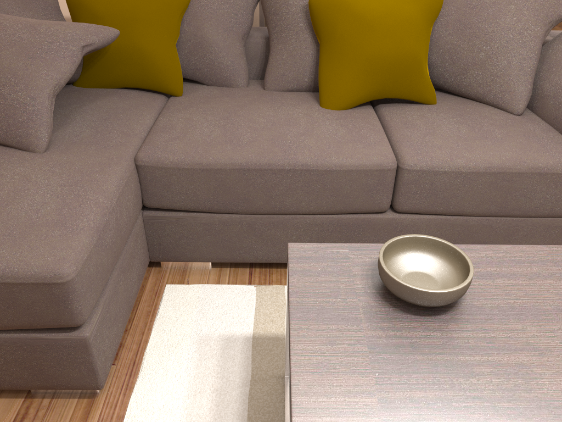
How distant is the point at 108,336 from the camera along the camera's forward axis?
1.57m

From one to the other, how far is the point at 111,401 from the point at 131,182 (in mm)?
745

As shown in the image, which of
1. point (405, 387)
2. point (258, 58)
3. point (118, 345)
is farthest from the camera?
point (258, 58)

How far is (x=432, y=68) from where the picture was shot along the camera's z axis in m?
2.33

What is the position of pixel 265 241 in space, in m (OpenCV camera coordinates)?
(-0.06, 0.13, 2.01)

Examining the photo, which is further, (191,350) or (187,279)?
(187,279)

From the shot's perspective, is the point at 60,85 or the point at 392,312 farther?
the point at 60,85

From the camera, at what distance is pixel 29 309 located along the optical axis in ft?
4.38

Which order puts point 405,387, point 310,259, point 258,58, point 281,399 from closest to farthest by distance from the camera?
point 405,387, point 310,259, point 281,399, point 258,58

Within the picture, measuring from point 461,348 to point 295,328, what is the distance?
0.36m

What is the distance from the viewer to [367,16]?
211cm

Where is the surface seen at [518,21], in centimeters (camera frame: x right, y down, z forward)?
(101, -81, 207)

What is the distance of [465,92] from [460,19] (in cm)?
32

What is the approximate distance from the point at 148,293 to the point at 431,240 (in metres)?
1.22

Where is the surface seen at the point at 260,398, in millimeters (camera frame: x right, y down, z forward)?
(-66, 602, 1564)

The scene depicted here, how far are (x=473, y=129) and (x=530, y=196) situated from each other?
1.15 ft

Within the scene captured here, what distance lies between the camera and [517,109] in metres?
2.10

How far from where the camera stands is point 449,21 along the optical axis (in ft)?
7.31

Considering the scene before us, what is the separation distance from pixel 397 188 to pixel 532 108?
79cm

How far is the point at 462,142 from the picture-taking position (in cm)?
192

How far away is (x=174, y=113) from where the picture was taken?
2151 millimetres

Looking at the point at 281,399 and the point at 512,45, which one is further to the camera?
the point at 512,45

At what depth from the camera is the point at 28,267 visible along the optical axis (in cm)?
129
